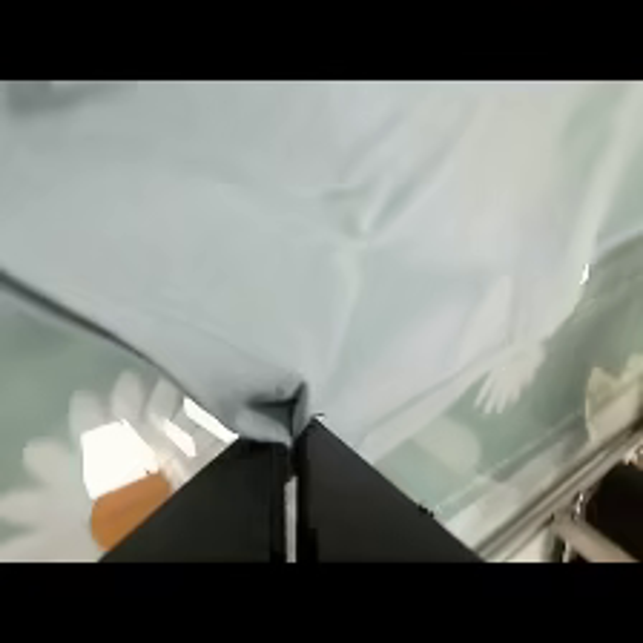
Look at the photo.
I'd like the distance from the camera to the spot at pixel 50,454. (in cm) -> 26.0 cm from the camera.
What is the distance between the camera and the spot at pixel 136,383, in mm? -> 276 mm or so.
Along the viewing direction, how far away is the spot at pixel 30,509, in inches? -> Roughly 10.3 in.
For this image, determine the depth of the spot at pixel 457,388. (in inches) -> That's 17.7 in.
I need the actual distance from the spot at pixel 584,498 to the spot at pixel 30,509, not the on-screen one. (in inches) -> They're about 23.0 in apart.
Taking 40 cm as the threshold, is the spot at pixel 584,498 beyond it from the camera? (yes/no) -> yes
